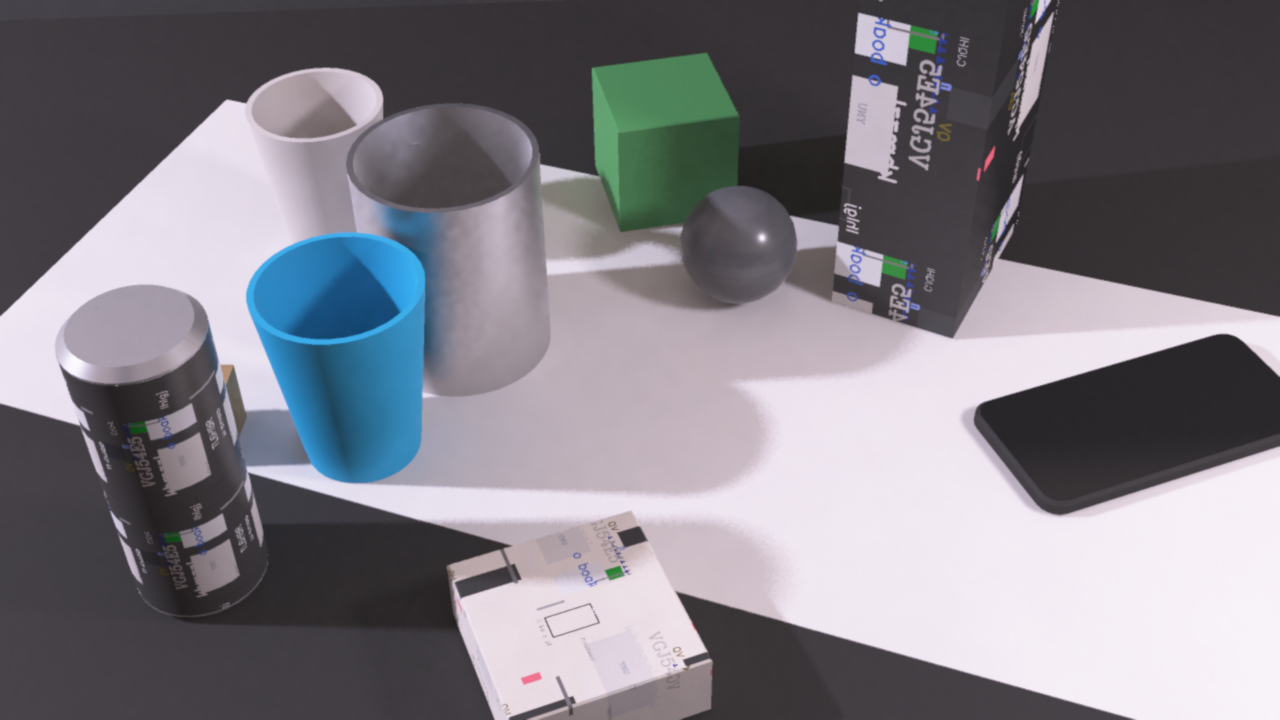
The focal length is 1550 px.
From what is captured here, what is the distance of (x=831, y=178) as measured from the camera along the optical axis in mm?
839

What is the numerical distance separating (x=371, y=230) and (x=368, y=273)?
18 mm

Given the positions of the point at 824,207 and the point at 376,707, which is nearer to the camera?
the point at 376,707

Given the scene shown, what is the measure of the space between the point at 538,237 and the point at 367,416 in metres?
0.114

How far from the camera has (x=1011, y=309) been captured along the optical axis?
754 mm

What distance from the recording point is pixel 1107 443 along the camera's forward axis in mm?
673

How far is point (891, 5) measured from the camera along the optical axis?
2.114 ft

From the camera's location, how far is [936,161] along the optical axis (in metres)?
0.681

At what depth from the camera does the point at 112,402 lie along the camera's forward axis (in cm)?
53.5

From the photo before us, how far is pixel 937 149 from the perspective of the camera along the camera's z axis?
677 mm

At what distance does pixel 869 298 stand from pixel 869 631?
195mm

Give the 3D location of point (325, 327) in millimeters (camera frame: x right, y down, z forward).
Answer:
(-138, -14, 677)

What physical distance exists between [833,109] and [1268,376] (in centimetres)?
29.7

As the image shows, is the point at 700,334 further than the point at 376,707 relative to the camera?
Yes

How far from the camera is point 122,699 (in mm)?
589

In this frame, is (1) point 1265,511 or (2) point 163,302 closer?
(2) point 163,302

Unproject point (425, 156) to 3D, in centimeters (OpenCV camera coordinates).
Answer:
(-9.9, -9.4, 71.7)

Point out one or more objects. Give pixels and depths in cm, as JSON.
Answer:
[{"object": "phone", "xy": [1135, 423], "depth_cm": 68.3}]
